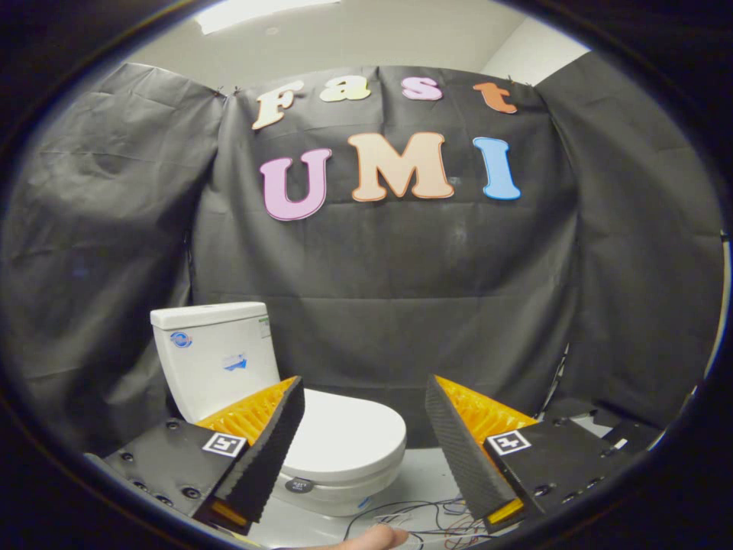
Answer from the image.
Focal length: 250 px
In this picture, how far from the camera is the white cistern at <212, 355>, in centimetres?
Roughly 51.0 centimetres.
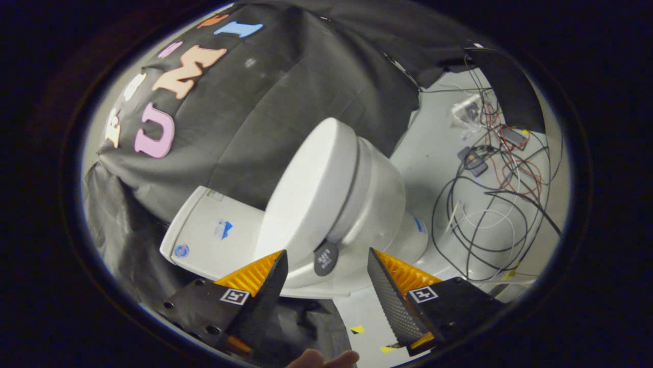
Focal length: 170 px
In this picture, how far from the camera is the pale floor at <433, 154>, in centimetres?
Roughly 58.3 centimetres.
